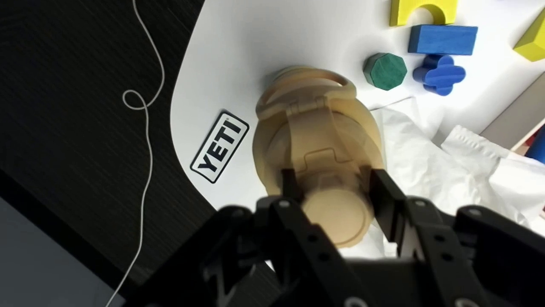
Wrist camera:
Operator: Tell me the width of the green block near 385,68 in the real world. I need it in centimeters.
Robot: 4.9 centimeters
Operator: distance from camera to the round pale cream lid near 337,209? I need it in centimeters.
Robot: 15.6 centimeters
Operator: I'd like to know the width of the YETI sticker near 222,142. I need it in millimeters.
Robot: 43 millimeters
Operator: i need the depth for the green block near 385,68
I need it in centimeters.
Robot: 34.5 centimeters
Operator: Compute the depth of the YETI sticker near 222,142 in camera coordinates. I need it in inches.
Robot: 17.0 inches
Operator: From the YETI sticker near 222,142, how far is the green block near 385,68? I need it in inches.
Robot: 8.9 inches
